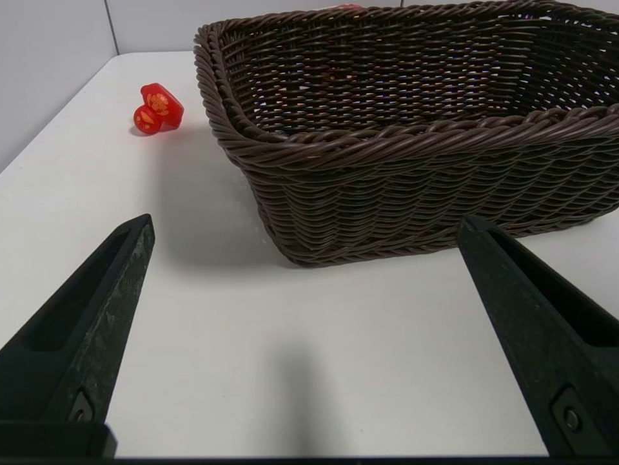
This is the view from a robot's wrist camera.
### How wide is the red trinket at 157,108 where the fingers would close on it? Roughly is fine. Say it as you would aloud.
Five centimetres

